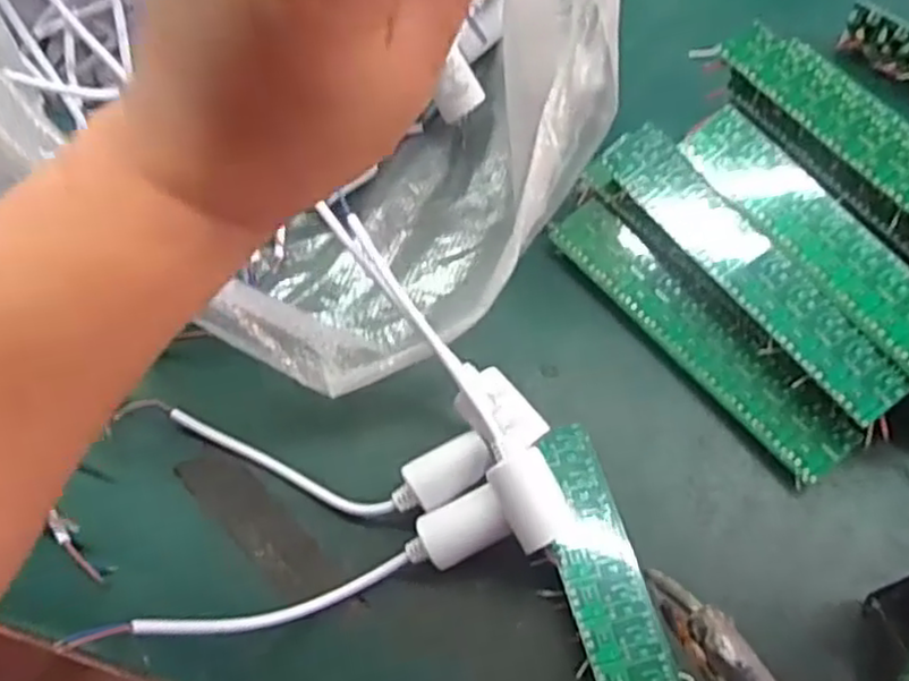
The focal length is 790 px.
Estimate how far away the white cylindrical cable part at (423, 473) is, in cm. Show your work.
Opposite edges: (173, 422), (485, 444)
Real size ≈ 16.0 cm
Size in the image = √((485 - 173)² + (444 - 422)²) = 313 px
Distance = focal length × real size / size in the image = 790 × 16.0 / 313 = 40.4 cm
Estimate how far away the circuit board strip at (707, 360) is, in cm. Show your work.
Opposite edges: (573, 208), (836, 466)
Real size ≈ 20.7 cm
Size in the image = √((836 - 573)² + (466 - 208)²) = 368 px
Distance = focal length × real size / size in the image = 790 × 20.7 / 368 = 44.4 cm
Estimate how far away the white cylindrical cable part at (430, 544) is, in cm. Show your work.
Opposite edges: (57, 648), (494, 487)
Real size ≈ 21.1 cm
Size in the image = √((494 - 57)² + (648 - 487)²) = 466 px
Distance = focal length × real size / size in the image = 790 × 21.1 / 466 = 35.8 cm
